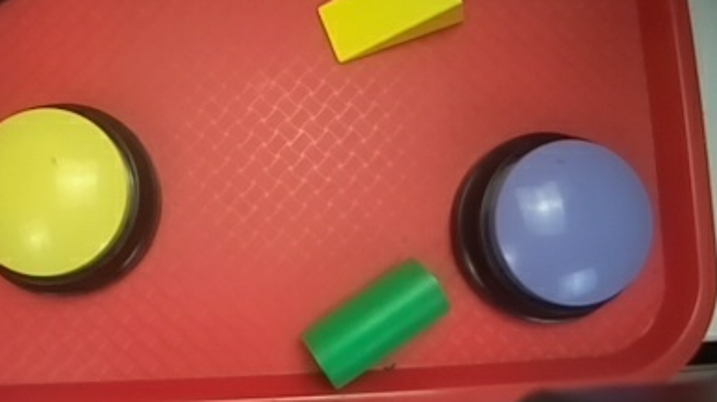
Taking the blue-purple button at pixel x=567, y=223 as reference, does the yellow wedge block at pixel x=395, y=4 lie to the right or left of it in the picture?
Left
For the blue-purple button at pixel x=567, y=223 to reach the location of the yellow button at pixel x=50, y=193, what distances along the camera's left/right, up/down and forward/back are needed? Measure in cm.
Left 20.9 cm / up 1.2 cm / back 0.0 cm
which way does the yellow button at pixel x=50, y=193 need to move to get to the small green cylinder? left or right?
Right
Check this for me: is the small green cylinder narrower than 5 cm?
Yes
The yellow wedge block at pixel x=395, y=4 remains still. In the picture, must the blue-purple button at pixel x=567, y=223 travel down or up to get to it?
Up
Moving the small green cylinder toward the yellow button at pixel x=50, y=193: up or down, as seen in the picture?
Up
